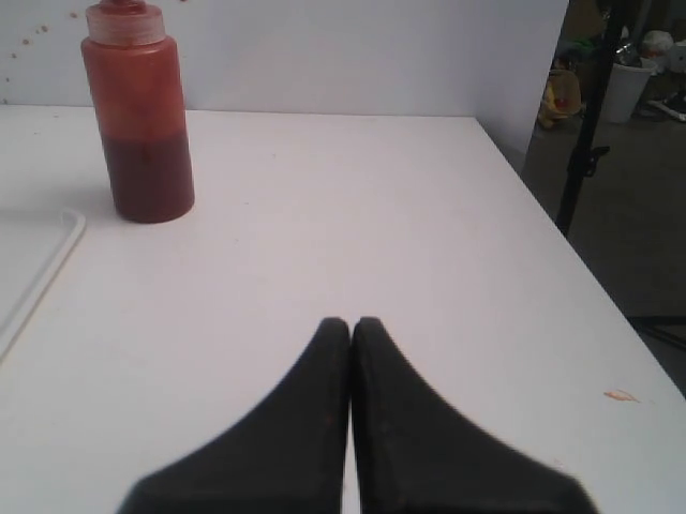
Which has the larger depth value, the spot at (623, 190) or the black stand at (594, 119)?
spot at (623, 190)
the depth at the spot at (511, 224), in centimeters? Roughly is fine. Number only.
51
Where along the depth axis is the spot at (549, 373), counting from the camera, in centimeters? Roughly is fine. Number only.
35
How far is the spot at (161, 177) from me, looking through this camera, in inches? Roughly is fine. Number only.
18
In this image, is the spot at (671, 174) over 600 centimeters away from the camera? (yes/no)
no
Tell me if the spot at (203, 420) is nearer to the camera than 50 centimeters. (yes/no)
yes
